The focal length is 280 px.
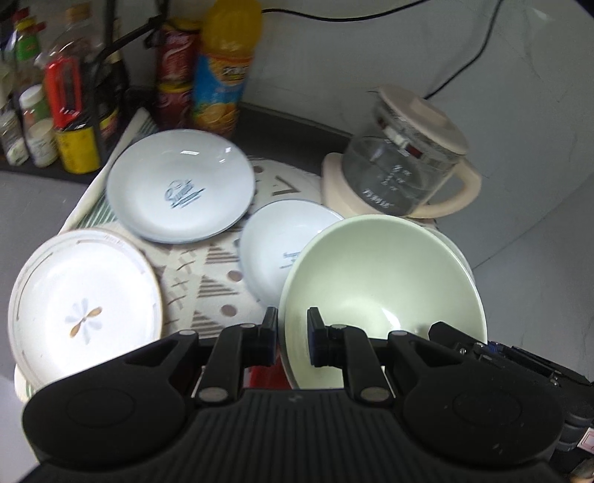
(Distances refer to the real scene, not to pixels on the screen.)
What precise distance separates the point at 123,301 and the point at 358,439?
0.921 ft

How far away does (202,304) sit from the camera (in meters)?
0.285

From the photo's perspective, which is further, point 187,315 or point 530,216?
point 530,216

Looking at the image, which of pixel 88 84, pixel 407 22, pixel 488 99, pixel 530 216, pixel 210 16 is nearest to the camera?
pixel 88 84

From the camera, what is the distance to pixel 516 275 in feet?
2.388

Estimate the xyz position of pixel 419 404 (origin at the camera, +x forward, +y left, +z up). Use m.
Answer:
(0.053, -0.030, -0.037)

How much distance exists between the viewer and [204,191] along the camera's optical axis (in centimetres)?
35.9

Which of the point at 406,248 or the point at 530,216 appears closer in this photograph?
the point at 406,248

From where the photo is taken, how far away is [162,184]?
342 millimetres

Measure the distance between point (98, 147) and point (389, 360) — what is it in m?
0.354

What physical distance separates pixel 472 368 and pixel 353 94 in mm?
460

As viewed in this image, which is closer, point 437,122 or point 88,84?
point 88,84

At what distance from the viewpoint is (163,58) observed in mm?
292

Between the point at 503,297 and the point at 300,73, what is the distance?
0.950m

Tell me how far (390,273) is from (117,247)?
27.3 cm

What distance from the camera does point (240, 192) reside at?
0.348 metres

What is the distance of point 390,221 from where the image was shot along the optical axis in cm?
17.7

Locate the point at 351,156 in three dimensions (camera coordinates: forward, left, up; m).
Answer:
(0.371, -0.081, 0.129)

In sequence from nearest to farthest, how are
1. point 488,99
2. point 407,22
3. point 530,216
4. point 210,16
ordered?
point 210,16 → point 407,22 → point 488,99 → point 530,216

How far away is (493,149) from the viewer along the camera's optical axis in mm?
466

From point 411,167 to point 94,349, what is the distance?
0.415 meters

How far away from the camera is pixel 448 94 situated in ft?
1.247

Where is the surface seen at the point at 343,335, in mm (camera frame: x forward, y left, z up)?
(99, -19, -33)
